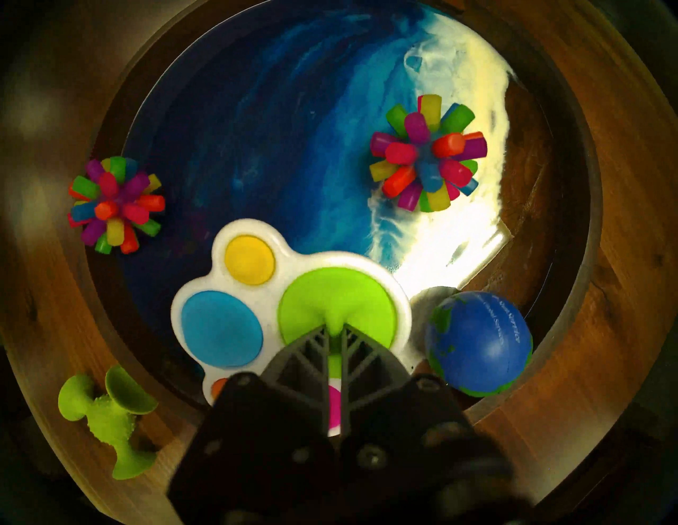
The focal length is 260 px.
In this picture, how far from the camera is the spot at (312,116) (cm)? Answer: 20.6
depth from camera for the spot at (541,425)
(in cm) Answer: 19.3
The spot at (92,284) — depth (cm)? Answer: 17.0
need distance the spot at (92,284) to the spot at (312,116)
(in cm) Answer: 22.1
Is the gap between the camera and the spot at (224,135) smaller than 44 cm? (yes/no) Answer: yes
What's the depth to the spot at (292,97) (cm)? Answer: 20.8
Estimate the true distance between the spot at (179,190) and the spot at (541,425). (in cm) Answer: 38.7
how far away is the spot at (414,241) from the camera in this shot
(in cm) Answer: 19.5
